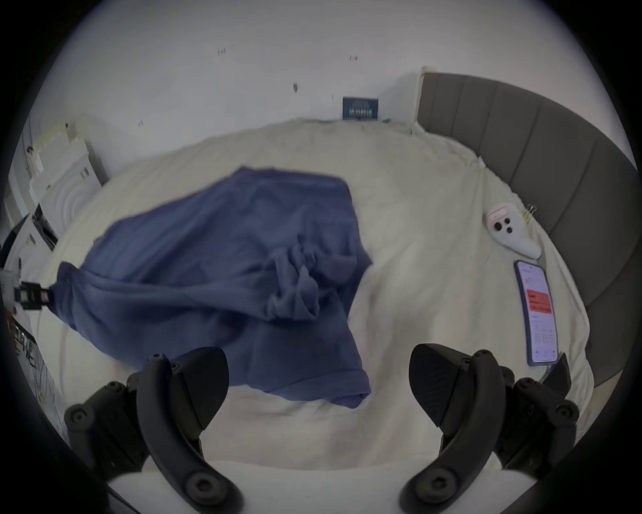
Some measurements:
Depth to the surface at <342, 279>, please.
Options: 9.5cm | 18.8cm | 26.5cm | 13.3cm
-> 18.8cm
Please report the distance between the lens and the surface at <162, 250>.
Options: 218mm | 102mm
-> 218mm
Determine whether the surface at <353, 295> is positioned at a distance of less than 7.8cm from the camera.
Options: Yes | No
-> No
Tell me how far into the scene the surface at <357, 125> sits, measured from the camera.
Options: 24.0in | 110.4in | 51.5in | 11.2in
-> 24.0in
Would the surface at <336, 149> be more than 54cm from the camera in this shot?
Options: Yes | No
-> No
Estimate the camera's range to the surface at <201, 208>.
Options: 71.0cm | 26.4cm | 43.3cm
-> 26.4cm
